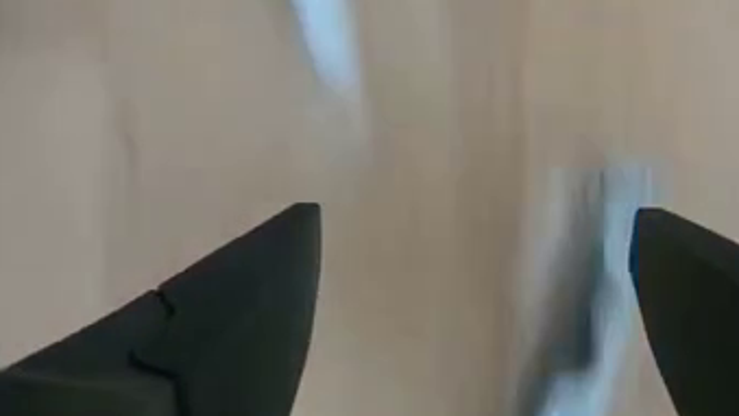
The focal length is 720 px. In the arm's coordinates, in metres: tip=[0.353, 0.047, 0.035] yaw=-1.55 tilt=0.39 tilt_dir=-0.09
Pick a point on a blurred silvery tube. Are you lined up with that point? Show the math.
Blurred silvery tube: pixel (572, 325)
Where the gripper would land: (461, 200)
Offset right in the image ≈ 0.024 m
Offset up in the image ≈ -0.028 m
Image right, in the arm's axes = (cos(yaw), sin(yaw)) = (cos(-1.55), sin(-1.55)) = (0.021, -1.000)
Image up, in the arm's axes = (-sin(yaw), cos(yaw)) = (1.000, 0.021)
Move = offset right × image right + offset up × image up = 0.024 × (0.021, -1.000) + (-0.028) × (1.000, 0.021) = (-0.027, -0.025) m
Goal = tip + move = (0.353, 0.047) + (-0.027, -0.025) = (0.326, 0.022) m
Length of the move = √((-0.027)² + (-0.025)²) = 0.037 m
Lined up (within 0.02 m)? 0.037 ≥ 0.02, so no
